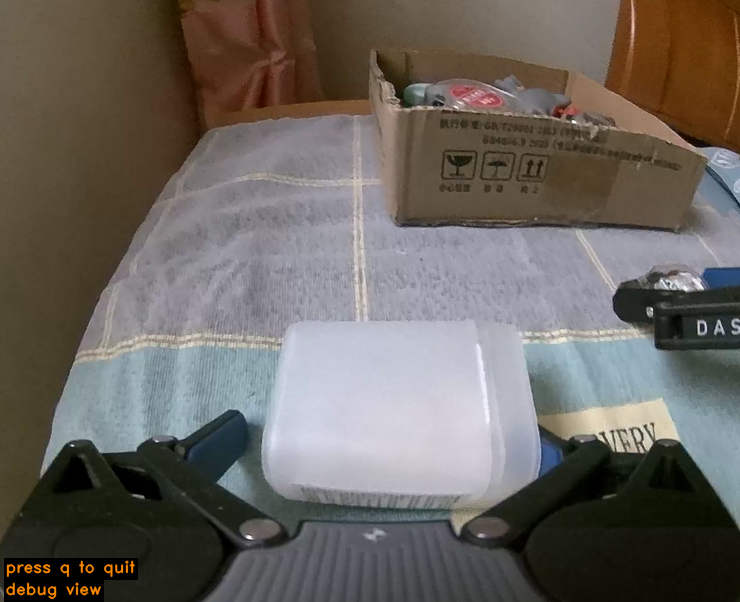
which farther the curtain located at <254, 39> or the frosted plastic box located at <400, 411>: curtain
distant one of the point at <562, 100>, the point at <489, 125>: point at <562, 100>
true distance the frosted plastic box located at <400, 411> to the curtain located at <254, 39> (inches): 26
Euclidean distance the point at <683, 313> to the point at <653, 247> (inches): 5
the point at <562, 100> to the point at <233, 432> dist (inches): 15
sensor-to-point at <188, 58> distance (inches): 22
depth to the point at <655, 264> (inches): 9
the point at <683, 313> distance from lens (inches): 5
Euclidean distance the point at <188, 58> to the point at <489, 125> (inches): 26
